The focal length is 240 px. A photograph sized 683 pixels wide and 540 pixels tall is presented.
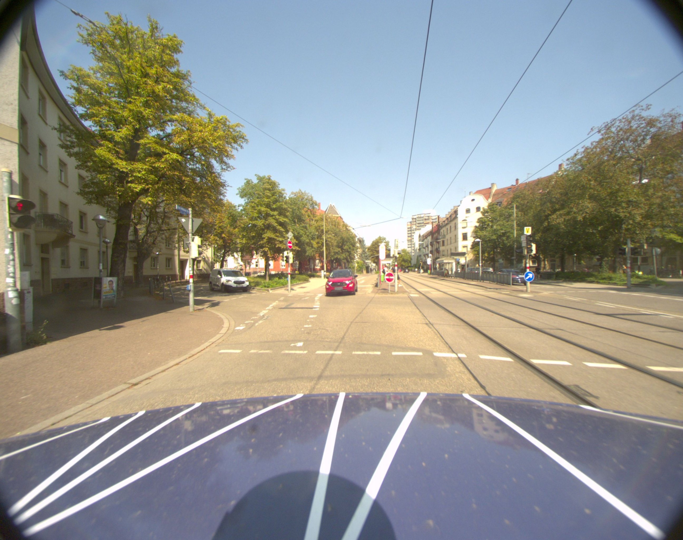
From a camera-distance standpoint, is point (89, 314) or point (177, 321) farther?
point (89, 314)

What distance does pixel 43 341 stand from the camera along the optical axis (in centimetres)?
541

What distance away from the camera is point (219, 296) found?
1607cm

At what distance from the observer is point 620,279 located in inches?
746

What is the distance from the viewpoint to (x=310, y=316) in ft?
28.6

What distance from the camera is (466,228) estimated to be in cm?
6235

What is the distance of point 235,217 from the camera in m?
26.0

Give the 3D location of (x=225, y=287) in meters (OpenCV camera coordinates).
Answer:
(-8.39, 1.06, 17.12)

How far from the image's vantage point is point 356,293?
16.8m

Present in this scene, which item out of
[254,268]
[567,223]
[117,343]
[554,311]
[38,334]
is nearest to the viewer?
[117,343]

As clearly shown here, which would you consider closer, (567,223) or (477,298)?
(477,298)

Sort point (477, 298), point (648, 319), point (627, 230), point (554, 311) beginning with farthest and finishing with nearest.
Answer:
point (627, 230) → point (477, 298) → point (554, 311) → point (648, 319)

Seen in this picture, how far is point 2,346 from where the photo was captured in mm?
4192

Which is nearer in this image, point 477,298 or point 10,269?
point 10,269

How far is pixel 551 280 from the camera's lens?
25.3 metres

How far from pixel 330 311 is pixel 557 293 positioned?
14122mm

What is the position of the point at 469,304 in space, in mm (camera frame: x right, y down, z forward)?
(5710, 1434, 10841)

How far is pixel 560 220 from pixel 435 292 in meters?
12.5

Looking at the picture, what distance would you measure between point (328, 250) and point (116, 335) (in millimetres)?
38665

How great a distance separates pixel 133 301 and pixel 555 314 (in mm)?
19214

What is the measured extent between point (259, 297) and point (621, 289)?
24.7 meters

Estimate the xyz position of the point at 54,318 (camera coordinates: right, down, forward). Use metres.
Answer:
(-9.80, 1.55, 8.17)

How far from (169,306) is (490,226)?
47.3 m
